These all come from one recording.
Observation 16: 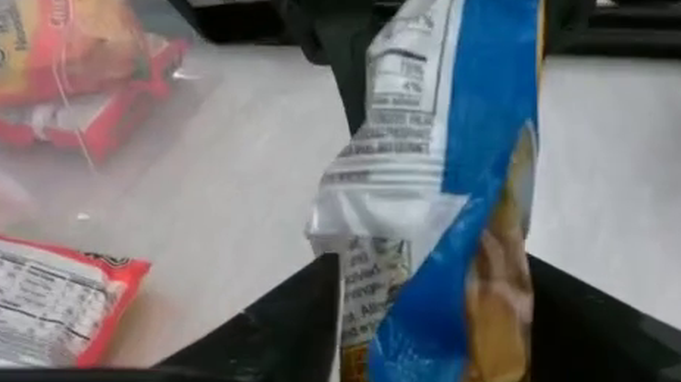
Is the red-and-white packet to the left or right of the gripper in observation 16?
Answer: left
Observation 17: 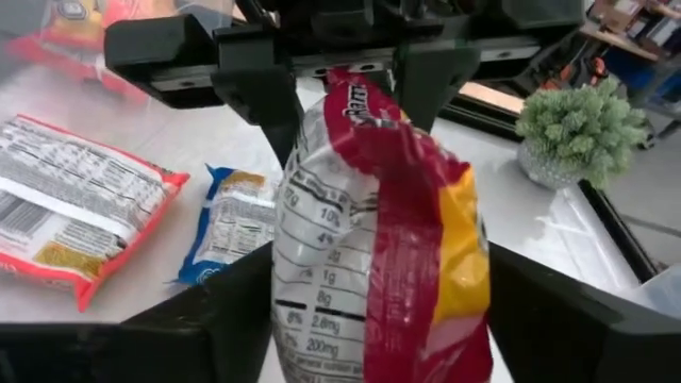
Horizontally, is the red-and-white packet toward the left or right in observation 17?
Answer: left
